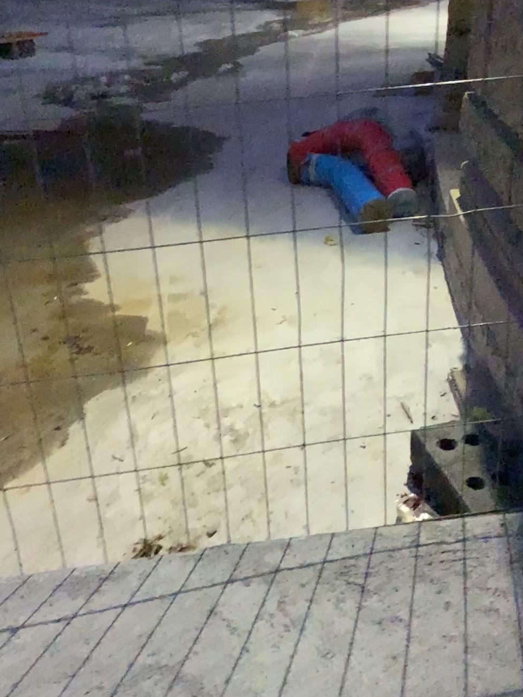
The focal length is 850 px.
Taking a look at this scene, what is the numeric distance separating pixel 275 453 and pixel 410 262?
1932mm

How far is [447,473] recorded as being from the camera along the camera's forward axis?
2.43 metres

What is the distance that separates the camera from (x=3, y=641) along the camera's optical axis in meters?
1.92

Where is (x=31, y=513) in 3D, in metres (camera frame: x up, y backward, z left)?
(-0.50, -2.59, 0.69)

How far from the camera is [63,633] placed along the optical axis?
6.32 ft

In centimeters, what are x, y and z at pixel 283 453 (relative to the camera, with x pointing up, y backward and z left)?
(-35, -281, -7)

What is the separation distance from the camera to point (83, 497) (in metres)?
2.66

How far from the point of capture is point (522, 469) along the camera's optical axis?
2663mm

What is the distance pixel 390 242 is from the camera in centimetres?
460

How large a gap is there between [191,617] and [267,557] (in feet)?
0.82

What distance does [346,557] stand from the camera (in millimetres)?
2061

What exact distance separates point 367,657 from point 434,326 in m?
2.20

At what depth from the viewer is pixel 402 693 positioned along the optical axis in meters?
1.70

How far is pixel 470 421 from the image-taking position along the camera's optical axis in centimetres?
266

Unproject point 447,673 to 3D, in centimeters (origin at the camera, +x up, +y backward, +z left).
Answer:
(-65, -173, -37)
